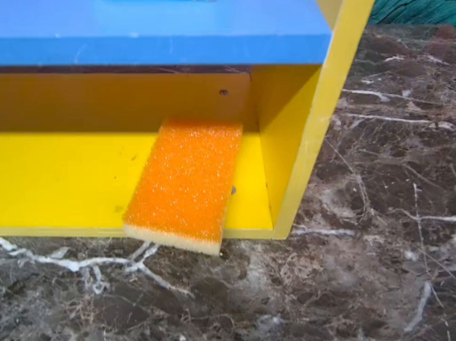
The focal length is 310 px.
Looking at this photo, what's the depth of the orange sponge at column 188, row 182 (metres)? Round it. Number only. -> 0.23
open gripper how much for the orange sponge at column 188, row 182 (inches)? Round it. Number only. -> 3
